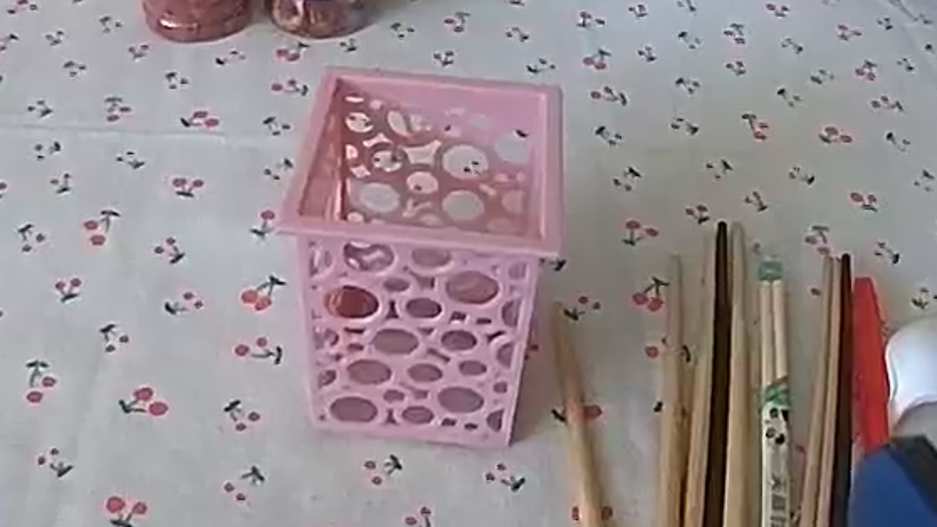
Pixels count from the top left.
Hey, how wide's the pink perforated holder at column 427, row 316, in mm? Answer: 68 millimeters
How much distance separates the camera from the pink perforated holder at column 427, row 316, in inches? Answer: 11.8 inches
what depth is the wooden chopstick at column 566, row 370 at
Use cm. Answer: 36.3 centimeters
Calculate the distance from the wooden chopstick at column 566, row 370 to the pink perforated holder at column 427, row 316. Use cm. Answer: 8.7 centimeters
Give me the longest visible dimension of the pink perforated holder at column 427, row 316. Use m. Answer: 0.120 meters
